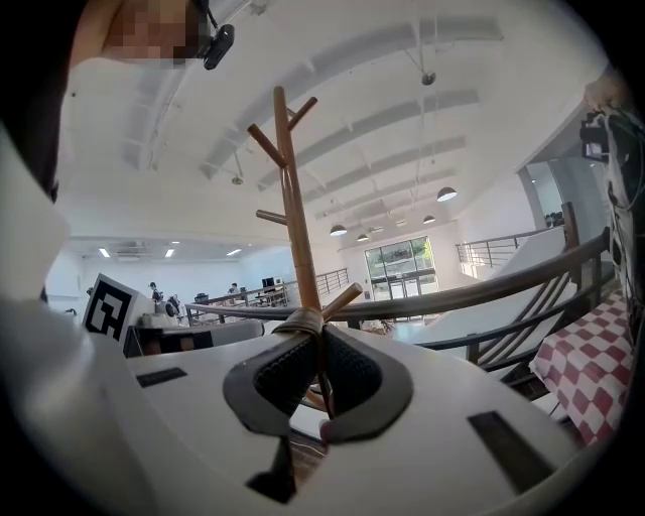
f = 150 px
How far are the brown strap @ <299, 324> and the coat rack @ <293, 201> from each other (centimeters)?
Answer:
20
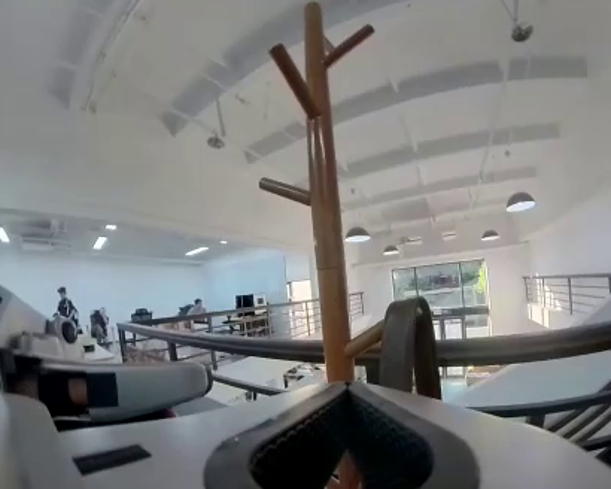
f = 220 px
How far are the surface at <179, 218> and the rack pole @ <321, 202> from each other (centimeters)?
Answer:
437
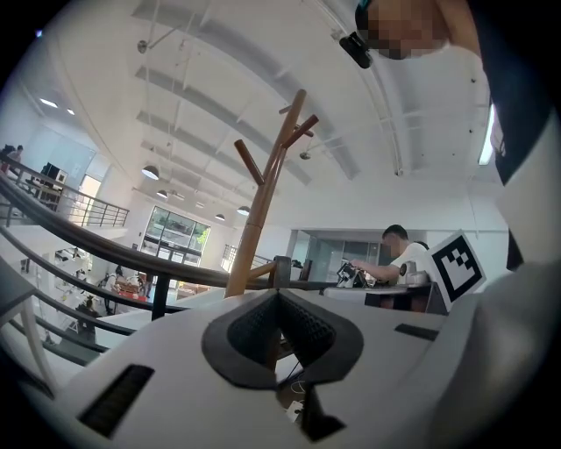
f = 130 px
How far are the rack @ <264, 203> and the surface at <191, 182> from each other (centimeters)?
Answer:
611
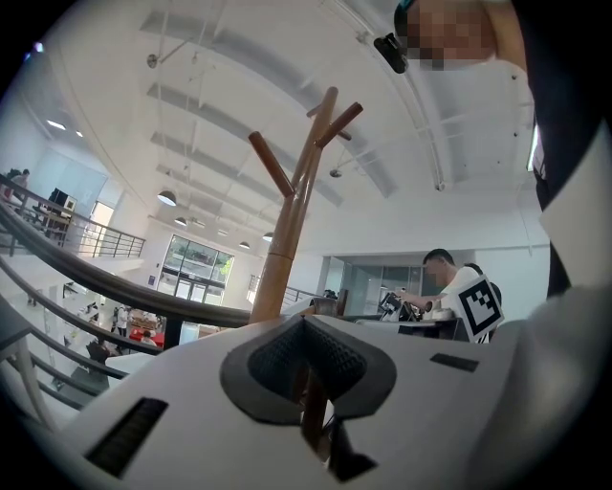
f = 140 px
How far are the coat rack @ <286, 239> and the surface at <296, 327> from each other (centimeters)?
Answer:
9
